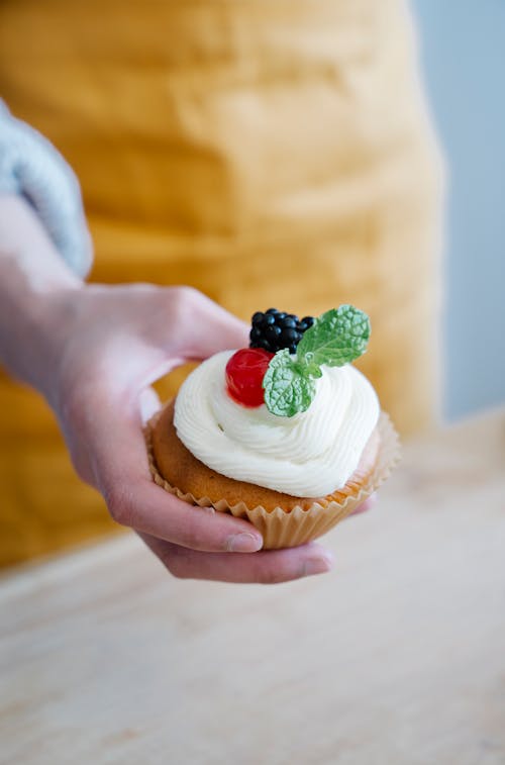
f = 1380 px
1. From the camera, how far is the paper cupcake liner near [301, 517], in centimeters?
40.3
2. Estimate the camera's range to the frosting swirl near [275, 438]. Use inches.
15.8
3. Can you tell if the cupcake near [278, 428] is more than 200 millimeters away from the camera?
Yes
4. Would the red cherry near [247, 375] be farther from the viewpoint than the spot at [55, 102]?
No
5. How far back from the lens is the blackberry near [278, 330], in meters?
0.397
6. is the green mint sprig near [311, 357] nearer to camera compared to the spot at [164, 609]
Yes
